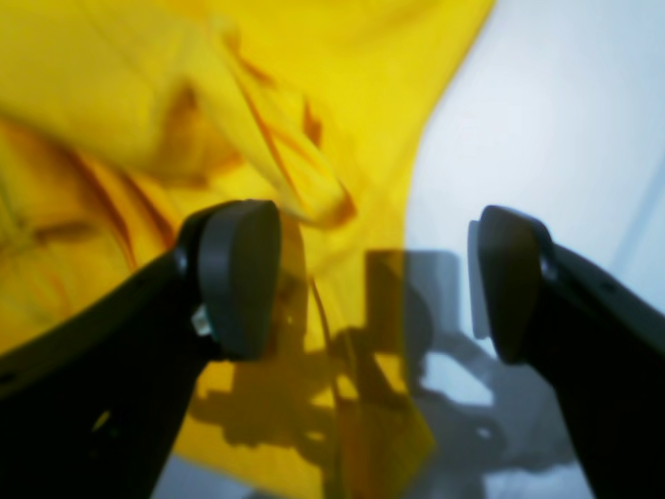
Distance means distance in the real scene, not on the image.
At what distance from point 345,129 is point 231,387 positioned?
0.113 m

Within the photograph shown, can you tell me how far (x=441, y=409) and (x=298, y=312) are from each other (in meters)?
0.068

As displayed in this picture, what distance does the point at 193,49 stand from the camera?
0.443 ft

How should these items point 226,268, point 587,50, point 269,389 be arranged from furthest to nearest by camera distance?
point 269,389 > point 587,50 > point 226,268

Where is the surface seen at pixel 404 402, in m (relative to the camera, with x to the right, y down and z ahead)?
(0.028, 0.059, 0.145)

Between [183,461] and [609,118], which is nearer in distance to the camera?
[609,118]

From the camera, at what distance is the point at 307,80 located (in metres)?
0.138

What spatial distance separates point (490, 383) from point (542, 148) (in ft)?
0.286

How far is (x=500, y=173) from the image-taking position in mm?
127

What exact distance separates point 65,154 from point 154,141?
4.5cm

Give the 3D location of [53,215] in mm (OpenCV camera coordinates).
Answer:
(-102, -13, 152)

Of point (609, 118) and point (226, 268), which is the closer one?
point (226, 268)

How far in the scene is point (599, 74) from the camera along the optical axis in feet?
0.374

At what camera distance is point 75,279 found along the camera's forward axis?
15.1cm

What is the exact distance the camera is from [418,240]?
13.8 centimetres

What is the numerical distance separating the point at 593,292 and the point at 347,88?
10.6 centimetres

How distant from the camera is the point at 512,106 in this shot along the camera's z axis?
0.404 feet

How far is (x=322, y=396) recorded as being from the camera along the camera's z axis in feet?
0.495

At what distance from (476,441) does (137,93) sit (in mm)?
177

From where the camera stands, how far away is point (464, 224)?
13.3 centimetres

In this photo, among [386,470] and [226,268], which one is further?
[386,470]

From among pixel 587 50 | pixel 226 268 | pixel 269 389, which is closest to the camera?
pixel 226 268

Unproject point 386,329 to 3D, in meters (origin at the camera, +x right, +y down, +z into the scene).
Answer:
(0.021, 0.030, 0.143)
